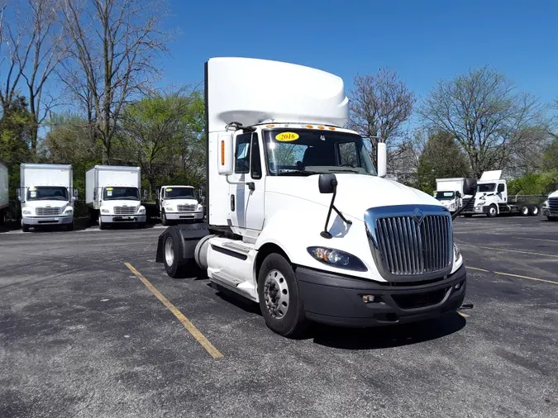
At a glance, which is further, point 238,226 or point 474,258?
point 474,258

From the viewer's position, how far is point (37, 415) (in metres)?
3.32

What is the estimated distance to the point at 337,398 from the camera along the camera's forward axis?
3.56 metres

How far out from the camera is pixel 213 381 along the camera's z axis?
388cm

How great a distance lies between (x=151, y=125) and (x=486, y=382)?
38024 millimetres

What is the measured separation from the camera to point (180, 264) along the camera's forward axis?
8.26 m

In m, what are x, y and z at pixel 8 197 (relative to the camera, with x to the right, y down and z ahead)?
(-14.63, -0.65, 24.00)

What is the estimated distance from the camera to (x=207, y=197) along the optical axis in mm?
7230

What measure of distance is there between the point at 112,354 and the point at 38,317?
6.71ft

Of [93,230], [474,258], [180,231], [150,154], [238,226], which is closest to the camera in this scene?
[238,226]

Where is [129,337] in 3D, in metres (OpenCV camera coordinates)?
(-1.71, 1.47, 5.07)

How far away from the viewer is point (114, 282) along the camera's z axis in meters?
8.30

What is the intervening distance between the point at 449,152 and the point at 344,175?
42.2 m

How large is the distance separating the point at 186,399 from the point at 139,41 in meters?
31.6

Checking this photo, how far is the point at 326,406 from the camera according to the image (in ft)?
11.2

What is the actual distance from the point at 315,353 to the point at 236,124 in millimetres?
3366

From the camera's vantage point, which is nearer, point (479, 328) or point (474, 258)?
point (479, 328)

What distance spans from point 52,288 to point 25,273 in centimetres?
196

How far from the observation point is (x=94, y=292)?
747 centimetres

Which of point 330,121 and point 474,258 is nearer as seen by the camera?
point 330,121

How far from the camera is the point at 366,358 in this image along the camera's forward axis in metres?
4.43

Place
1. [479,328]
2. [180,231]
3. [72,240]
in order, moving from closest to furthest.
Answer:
[479,328], [180,231], [72,240]

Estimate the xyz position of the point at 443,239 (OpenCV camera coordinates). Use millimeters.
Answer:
(1764, 332, 4758)
